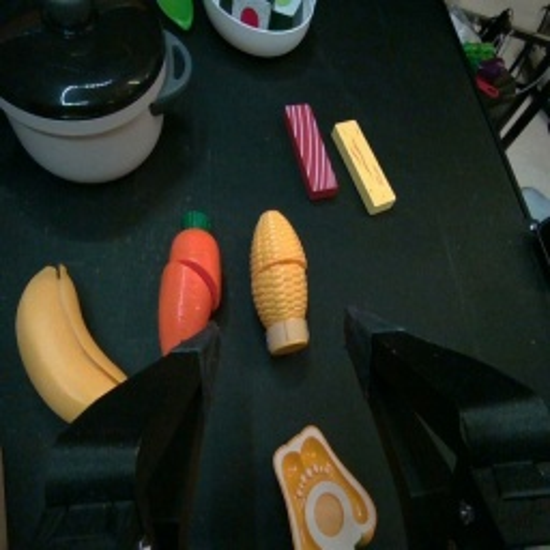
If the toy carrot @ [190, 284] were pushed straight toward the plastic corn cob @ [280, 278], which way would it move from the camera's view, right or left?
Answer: right
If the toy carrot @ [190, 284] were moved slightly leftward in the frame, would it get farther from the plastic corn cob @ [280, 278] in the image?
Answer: yes
